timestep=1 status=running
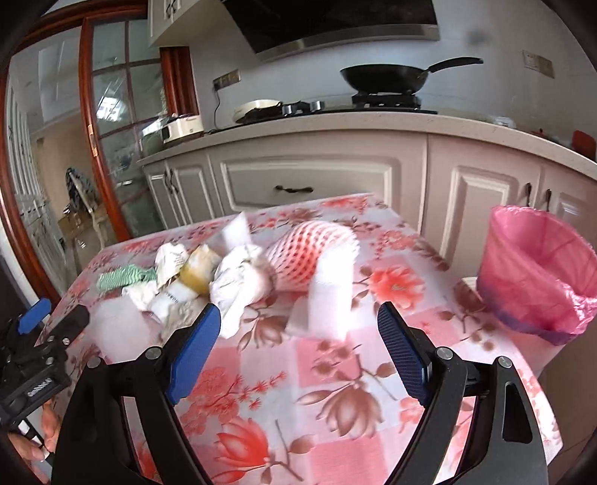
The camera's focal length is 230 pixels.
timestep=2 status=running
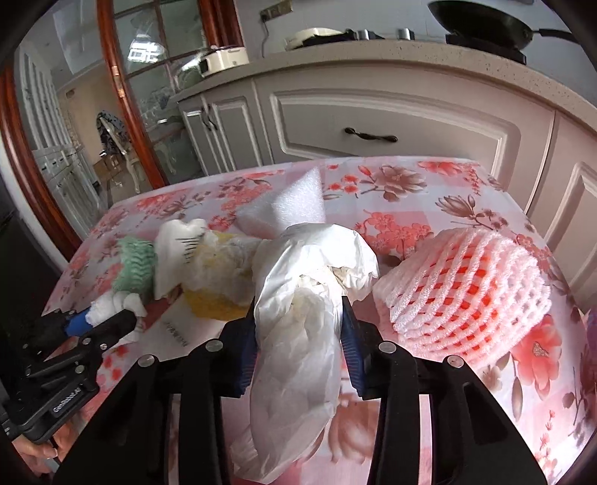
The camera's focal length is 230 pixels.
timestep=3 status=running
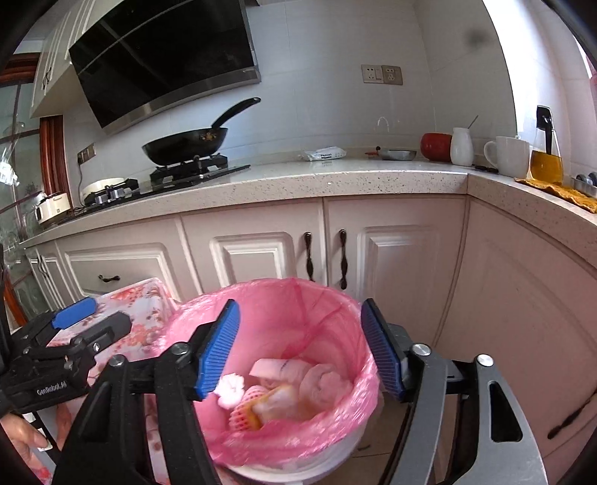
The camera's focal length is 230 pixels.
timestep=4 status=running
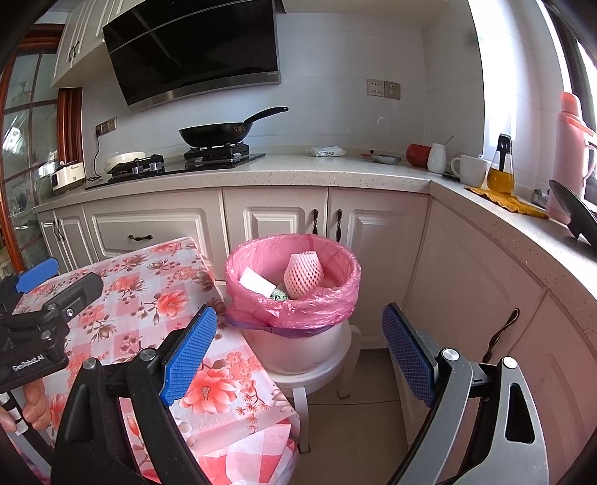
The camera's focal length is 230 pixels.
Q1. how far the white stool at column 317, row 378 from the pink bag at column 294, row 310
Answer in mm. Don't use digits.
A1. two hundred twenty-four millimetres

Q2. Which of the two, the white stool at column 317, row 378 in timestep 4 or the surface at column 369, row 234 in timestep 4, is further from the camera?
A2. the surface at column 369, row 234 in timestep 4

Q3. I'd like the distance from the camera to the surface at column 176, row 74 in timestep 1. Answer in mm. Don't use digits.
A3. one thousand two hundred thirty-one millimetres

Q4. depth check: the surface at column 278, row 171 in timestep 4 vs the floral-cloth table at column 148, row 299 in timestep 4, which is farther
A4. the surface at column 278, row 171 in timestep 4

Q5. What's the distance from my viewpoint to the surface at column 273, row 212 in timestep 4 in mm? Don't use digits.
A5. six hundred thirty-nine millimetres

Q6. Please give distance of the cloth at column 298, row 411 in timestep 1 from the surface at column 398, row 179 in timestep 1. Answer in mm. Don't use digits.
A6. five hundred three millimetres

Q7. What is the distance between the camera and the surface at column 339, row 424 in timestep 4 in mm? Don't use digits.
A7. six hundred thirty-six millimetres

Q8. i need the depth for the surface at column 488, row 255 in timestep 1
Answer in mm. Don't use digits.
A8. two hundred twenty-nine millimetres

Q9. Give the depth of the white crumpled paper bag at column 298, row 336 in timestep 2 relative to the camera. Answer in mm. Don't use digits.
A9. ninety-one millimetres

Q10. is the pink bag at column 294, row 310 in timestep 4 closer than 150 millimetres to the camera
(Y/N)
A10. N

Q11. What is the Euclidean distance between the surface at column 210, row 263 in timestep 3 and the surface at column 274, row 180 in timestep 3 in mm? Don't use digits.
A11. two hundred thirty-seven millimetres

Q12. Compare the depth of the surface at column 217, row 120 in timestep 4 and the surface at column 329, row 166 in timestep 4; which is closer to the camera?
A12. the surface at column 329, row 166 in timestep 4

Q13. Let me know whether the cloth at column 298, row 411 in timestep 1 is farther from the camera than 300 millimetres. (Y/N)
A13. N

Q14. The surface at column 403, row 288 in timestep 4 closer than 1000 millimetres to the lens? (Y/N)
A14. Y

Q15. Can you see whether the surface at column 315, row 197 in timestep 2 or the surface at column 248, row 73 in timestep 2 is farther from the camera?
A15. the surface at column 248, row 73 in timestep 2

